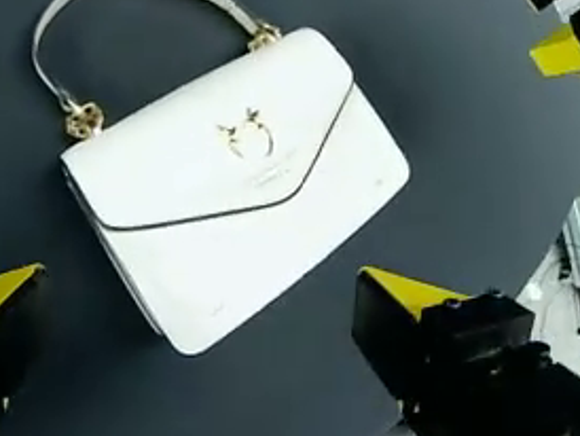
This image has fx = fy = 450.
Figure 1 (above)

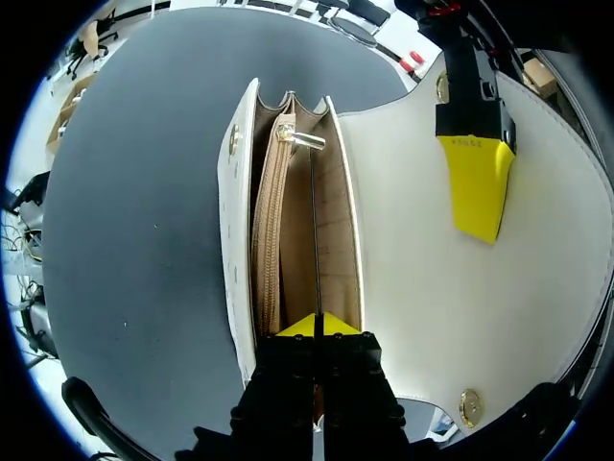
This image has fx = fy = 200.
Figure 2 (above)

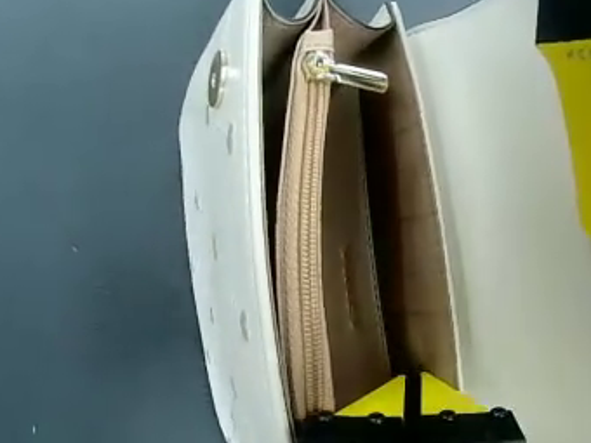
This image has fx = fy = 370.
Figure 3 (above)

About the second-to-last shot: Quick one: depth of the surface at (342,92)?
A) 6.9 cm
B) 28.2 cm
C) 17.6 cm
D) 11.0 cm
B
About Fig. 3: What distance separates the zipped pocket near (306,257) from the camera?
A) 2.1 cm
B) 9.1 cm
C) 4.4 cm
B
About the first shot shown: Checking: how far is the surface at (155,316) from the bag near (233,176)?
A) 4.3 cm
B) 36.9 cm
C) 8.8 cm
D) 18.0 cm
C
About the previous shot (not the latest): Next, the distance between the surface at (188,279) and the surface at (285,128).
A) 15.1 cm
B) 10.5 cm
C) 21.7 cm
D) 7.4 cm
A
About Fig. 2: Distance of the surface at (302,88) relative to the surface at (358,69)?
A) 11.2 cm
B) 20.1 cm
B
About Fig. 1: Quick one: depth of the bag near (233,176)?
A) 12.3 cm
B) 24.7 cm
B
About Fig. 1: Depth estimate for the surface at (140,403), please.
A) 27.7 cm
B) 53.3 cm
A
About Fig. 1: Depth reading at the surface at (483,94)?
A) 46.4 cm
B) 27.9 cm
A
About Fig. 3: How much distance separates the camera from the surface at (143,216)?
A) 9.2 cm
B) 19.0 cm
B
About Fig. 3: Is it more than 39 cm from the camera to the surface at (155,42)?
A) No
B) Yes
A
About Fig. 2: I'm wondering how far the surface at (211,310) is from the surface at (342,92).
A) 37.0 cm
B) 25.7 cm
A
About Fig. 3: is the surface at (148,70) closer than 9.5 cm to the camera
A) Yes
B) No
B
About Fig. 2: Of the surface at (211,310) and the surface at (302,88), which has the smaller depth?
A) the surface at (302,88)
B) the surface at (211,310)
B
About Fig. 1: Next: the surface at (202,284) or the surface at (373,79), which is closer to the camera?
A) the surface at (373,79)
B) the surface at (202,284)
B
